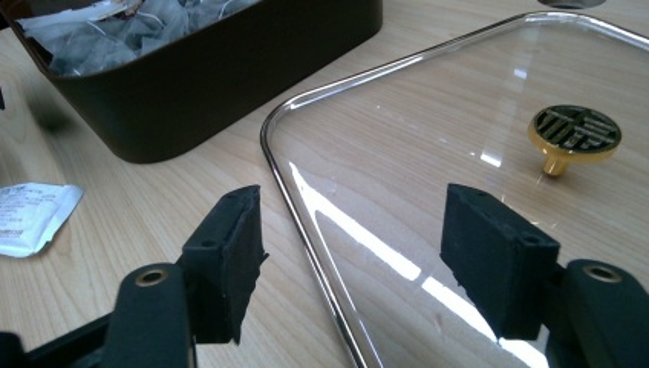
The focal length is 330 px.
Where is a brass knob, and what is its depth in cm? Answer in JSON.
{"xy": [576, 134], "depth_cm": 13.9}
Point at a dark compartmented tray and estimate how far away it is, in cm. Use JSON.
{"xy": [156, 103], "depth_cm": 18.6}
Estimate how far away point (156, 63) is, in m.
0.17
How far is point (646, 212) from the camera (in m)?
0.14
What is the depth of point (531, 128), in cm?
14.7
